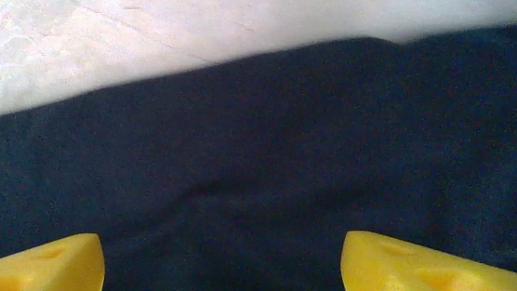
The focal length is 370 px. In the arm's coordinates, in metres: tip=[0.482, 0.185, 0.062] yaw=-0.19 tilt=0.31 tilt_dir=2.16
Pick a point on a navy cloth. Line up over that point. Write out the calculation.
Navy cloth: pixel (222, 180)
Spot straight below the gripper: (245, 185)
Error right in the picture ≈ -0.008 m
Error up in the picture ≈ 0.001 m
Picture right, in the arm's axes = (cos(yaw), sin(yaw)) = (cos(-0.19), sin(-0.19)) = (0.982, -0.189)
Picture up, in the arm's axes = (-sin(yaw), cos(yaw)) = (0.189, 0.982)
Move = error right × picture right + error up × picture up = -0.008 × (0.982, -0.189) + 0.001 × (0.189, 0.982) = (-0.008, 0.002) m
Target = tip + move = (0.482, 0.185) + (-0.008, 0.002) = (0.474, 0.187) m
Distance to move = √((-0.008)² + 0.002²) = 0.008 m
Already lined up (within 0.02 m)? 0.008 < 0.02, so yes
